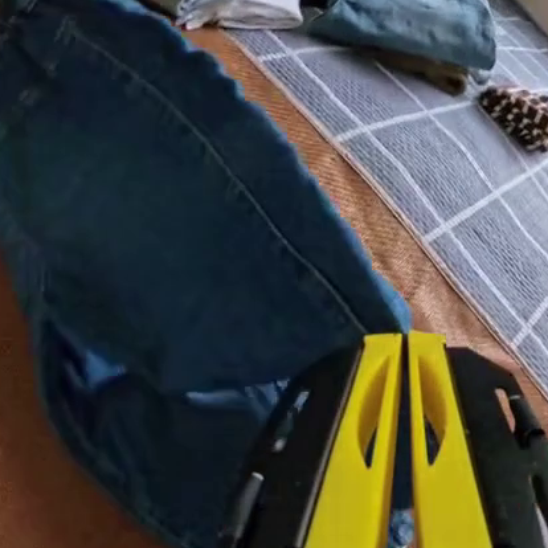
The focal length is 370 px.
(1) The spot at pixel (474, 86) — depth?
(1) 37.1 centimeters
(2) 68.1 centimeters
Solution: 2
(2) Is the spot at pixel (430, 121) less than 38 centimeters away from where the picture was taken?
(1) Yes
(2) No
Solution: 2
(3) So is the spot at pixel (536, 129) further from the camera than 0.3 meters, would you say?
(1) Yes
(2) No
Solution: 1
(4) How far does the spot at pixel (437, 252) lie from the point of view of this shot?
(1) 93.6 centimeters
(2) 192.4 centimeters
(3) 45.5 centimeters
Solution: 3
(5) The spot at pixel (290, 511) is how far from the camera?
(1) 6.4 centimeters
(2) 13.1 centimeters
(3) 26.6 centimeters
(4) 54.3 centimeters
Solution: 1
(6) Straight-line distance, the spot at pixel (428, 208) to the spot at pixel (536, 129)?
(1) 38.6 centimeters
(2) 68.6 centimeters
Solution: 1
